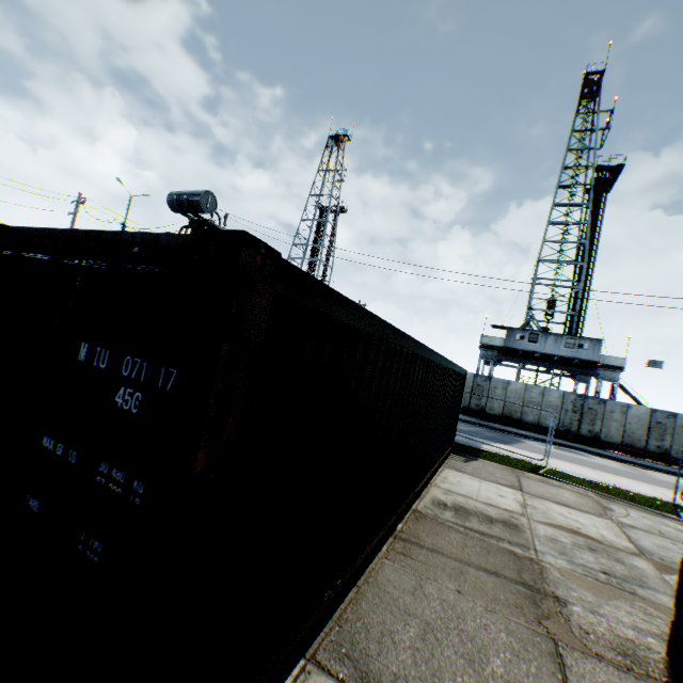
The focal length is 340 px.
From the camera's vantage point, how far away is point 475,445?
14688 millimetres

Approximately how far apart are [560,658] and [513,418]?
24806mm

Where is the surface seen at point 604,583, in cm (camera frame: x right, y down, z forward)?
(402, 369, 521)

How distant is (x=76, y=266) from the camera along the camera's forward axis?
6.94ft

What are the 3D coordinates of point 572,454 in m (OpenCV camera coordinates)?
(13.28, 6.47, 19.62)

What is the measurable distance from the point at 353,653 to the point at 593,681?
239cm

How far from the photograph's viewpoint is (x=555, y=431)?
24484mm

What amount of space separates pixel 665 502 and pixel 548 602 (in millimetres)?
10495

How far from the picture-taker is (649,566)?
6.16 meters

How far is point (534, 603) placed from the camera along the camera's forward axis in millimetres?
4328

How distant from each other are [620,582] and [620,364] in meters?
28.4

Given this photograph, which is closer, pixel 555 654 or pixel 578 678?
pixel 578 678

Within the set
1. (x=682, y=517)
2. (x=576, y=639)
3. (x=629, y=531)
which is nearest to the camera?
(x=576, y=639)

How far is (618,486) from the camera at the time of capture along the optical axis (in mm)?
12500

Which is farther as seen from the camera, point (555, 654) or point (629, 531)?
point (629, 531)

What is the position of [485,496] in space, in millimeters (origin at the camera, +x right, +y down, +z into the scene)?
(3415, 3694, 8125)

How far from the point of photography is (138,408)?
67.1 inches

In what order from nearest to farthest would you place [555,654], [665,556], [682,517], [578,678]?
[578,678] → [555,654] → [665,556] → [682,517]

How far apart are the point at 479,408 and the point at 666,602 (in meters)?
22.6

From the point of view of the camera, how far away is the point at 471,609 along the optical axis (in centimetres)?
396

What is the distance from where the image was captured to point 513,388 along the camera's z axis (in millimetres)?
25953

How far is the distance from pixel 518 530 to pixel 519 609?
2.69m

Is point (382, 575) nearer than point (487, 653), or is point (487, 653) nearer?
point (487, 653)
